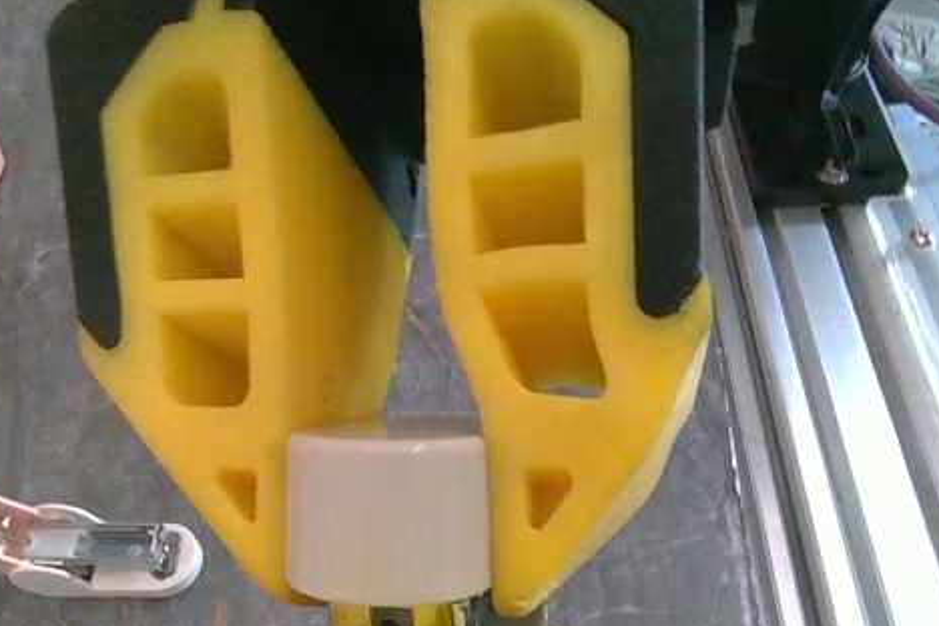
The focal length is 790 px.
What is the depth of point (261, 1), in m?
0.081
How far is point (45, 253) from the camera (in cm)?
40.8
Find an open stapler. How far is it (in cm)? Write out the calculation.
Position in the image: (29, 532)
Endpoints: (14, 585), (33, 506)
Span in pixels = sqrt((33 - 14)^2 + (585 - 506)^2) = 81 px
Physical span ≈ 2.9 cm
Depth = focal length * physical span / span in pixels = 790 * 2.9 / 81 = 28.3 cm
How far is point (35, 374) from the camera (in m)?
0.363
